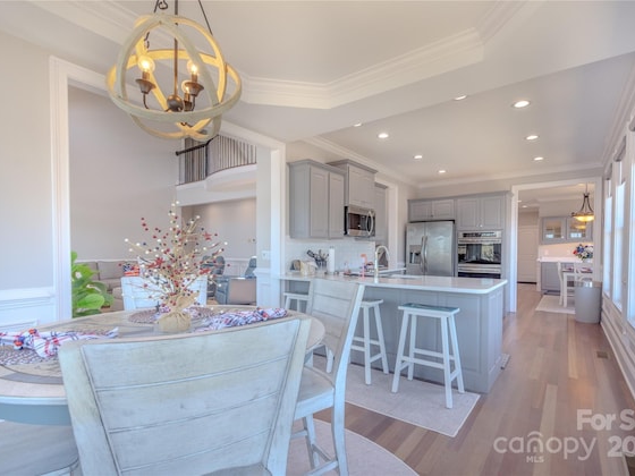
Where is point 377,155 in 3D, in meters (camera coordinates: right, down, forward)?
(0.99, -1.36, 5.32)

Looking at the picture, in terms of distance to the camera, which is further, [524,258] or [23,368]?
[524,258]

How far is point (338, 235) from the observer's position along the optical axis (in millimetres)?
4499

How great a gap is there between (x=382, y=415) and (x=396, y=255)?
4354 millimetres

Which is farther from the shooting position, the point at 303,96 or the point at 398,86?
the point at 303,96

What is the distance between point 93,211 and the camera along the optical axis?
321 inches

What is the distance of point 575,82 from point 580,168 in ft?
11.6

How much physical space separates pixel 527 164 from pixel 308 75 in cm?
465

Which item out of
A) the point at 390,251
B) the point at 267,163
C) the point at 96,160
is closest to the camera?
the point at 267,163

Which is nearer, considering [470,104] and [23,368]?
[23,368]

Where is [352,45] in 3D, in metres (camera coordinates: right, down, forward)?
(0.26, -1.44, 2.42)

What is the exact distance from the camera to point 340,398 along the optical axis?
5.33 ft

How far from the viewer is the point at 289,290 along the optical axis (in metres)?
4.04

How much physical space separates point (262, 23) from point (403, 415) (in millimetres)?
2941

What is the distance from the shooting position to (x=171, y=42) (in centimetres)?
246

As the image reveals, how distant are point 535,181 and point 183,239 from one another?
6.49 meters

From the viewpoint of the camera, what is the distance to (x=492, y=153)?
4.95 m

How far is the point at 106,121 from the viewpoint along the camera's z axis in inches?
328

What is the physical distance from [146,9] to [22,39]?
79 centimetres

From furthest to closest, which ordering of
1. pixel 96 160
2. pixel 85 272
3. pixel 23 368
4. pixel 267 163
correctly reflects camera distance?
pixel 96 160, pixel 267 163, pixel 85 272, pixel 23 368

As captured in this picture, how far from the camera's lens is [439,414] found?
92.5 inches

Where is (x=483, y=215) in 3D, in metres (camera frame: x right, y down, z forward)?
(3.18, -0.42, 6.07)

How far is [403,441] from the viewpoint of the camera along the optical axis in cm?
205
